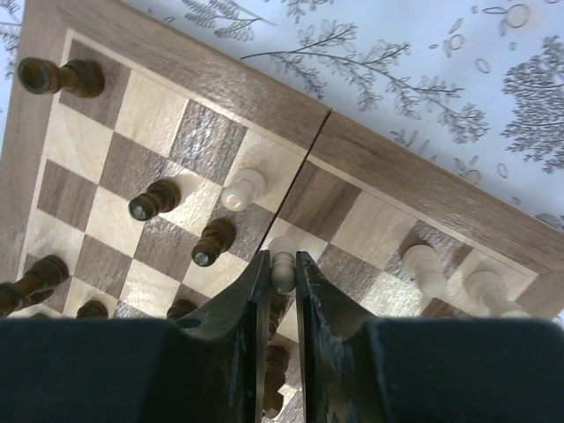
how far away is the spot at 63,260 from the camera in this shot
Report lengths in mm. 196mm
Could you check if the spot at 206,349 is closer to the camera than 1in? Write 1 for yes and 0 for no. 0
